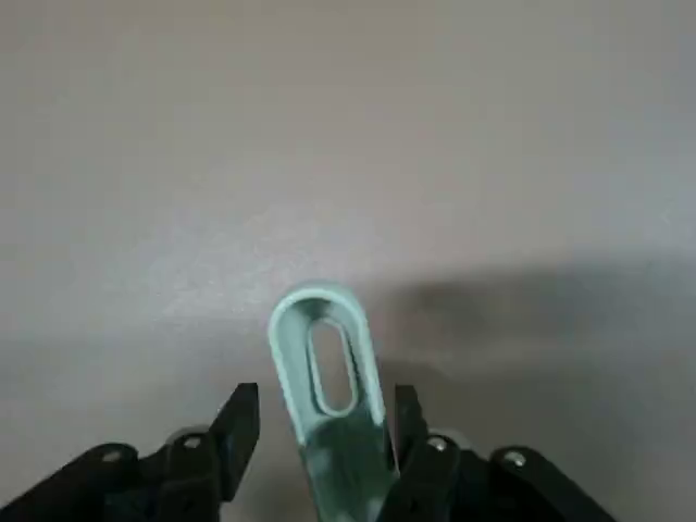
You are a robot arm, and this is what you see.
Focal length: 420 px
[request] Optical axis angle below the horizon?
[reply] About 83 deg
